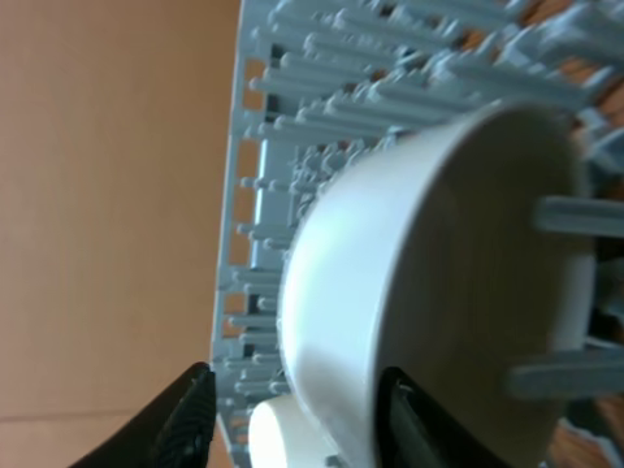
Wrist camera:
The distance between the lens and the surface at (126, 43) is 56 centimeters.
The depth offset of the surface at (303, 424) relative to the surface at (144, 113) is -31 centimeters.
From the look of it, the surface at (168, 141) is 58 centimeters from the camera.
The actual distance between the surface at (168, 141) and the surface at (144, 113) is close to 5 centimeters.
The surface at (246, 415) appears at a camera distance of 47 centimeters.
